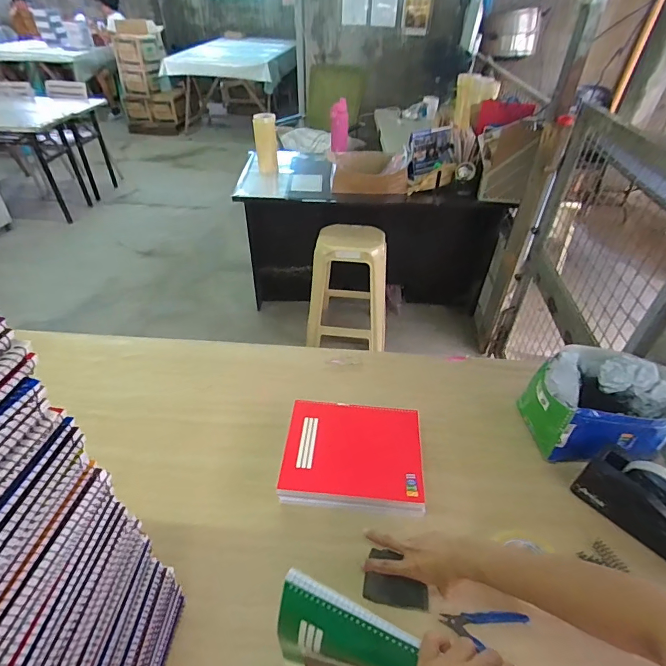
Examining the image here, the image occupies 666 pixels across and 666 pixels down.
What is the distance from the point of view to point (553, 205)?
188.3 cm

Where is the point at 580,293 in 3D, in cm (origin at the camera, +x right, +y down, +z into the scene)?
(94.8, -14.7, 157.3)

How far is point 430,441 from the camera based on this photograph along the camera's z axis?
856 millimetres

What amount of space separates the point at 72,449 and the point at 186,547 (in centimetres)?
40.6

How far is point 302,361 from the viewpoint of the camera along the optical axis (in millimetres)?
998

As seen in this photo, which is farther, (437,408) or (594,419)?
(437,408)

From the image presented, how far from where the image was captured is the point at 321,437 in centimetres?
77.6

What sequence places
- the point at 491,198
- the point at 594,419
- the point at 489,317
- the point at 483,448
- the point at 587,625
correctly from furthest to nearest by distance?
1. the point at 489,317
2. the point at 491,198
3. the point at 483,448
4. the point at 594,419
5. the point at 587,625

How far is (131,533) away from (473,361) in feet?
2.716

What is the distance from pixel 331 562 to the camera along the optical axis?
2.046 feet

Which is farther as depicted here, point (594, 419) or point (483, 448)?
point (483, 448)

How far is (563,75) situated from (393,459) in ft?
6.165

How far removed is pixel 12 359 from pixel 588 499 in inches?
34.69

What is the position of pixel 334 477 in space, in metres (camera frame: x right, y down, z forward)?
(0.002, 0.263, 0.724)

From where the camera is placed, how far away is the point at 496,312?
246.1 cm

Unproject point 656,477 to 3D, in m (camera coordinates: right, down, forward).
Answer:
(0.533, 0.240, 0.664)

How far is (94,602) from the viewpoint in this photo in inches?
14.51

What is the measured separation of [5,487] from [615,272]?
1.610 metres

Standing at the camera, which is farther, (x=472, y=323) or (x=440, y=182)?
(x=472, y=323)

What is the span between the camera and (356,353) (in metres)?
1.045

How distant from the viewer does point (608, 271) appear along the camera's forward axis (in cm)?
140.2

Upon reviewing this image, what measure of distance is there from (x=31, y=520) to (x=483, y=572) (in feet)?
1.550

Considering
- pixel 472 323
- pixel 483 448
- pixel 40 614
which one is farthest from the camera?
pixel 472 323
